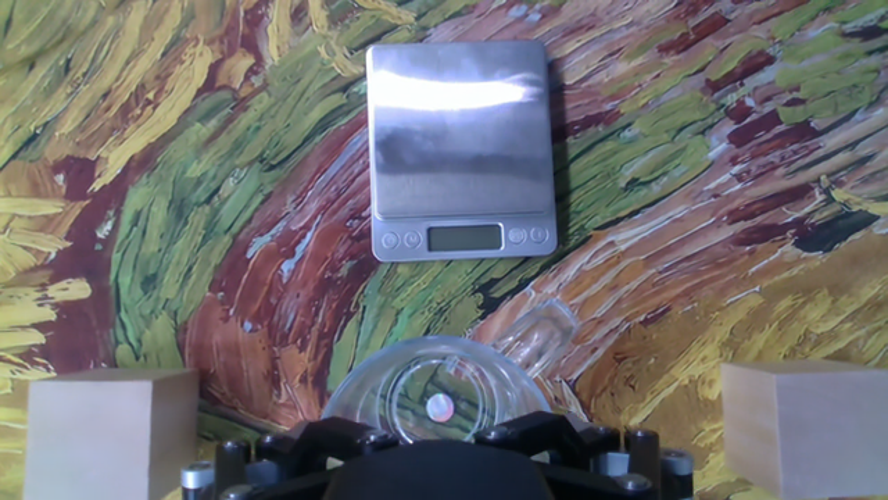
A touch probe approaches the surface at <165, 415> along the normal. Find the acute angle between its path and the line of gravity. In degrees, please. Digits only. 89
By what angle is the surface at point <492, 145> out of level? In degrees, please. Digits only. 1
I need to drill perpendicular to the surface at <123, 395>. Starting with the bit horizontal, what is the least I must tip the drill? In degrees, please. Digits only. 90
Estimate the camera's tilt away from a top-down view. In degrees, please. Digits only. 5
